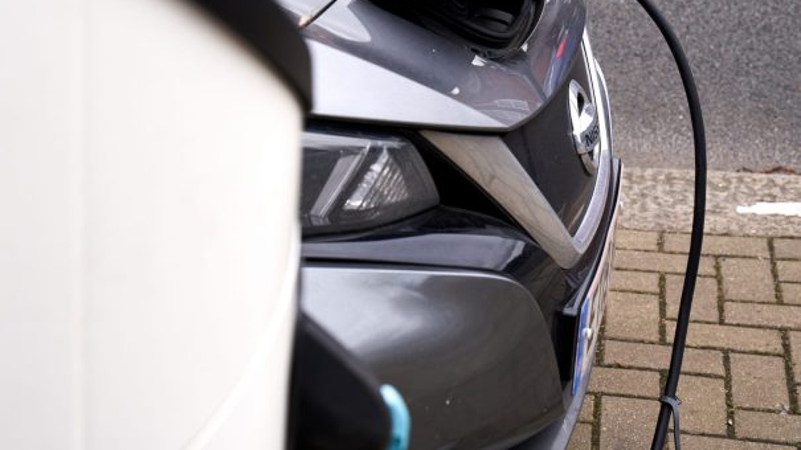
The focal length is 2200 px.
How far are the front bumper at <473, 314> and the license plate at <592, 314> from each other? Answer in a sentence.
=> The actual distance between the front bumper at <473, 314> and the license plate at <592, 314> is close to 1 ft.
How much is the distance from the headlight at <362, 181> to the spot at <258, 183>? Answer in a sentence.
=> In the real scene, the headlight at <362, 181> and the spot at <258, 183> are separated by 2 ft, point to point.
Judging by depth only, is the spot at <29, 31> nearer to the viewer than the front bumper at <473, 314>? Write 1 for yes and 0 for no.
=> 1
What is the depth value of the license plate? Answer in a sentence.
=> In camera coordinates, the license plate has a depth of 9 ft.
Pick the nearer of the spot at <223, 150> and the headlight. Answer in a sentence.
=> When the spot at <223, 150> and the headlight are compared by distance to the camera, the closer is the spot at <223, 150>.
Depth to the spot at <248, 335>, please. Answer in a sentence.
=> Seen from the camera, the spot at <248, 335> lies at a depth of 6 ft.
